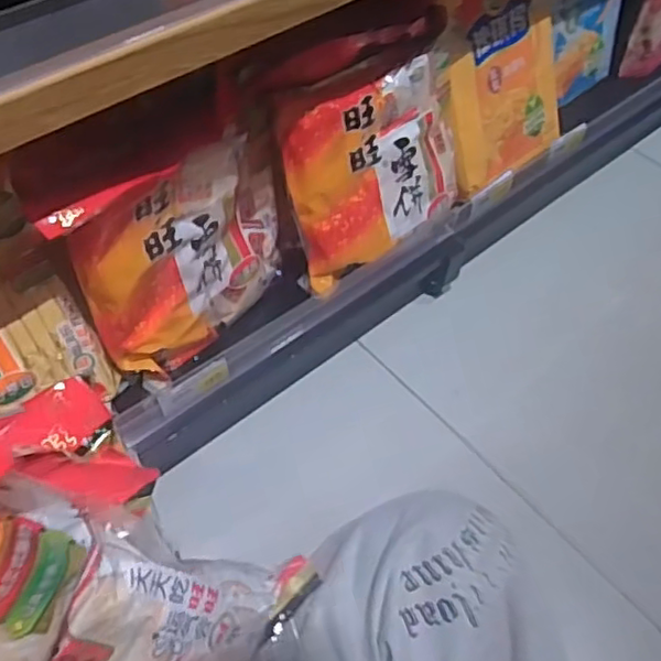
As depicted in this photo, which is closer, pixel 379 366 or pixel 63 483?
pixel 63 483

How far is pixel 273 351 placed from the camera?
71.2cm

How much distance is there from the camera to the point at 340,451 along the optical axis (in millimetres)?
793

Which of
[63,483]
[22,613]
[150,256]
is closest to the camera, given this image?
[22,613]

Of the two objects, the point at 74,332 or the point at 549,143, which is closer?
the point at 74,332

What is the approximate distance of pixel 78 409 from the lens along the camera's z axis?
540mm

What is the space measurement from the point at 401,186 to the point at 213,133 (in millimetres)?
231

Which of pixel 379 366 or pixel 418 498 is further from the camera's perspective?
pixel 379 366

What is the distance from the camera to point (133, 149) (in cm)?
58.2

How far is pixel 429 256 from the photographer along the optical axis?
834 mm

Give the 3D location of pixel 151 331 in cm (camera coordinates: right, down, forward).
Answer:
(-17.1, 0.1, 65.4)

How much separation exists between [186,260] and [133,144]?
0.370 feet

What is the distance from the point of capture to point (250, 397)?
0.732 meters

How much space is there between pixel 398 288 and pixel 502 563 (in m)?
0.422

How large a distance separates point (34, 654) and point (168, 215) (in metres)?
0.408

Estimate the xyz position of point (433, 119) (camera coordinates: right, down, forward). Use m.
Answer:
(0.112, -0.230, 0.748)

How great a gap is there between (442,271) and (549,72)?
305 mm

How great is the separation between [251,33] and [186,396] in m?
0.344

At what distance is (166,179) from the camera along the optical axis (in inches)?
22.31

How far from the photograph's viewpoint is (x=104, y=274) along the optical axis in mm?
584

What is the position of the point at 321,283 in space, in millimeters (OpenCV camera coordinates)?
(-10, -52, 760)

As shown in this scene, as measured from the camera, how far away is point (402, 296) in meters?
0.863

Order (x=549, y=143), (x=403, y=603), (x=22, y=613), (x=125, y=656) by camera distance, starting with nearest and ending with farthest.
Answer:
(x=22, y=613) → (x=125, y=656) → (x=403, y=603) → (x=549, y=143)
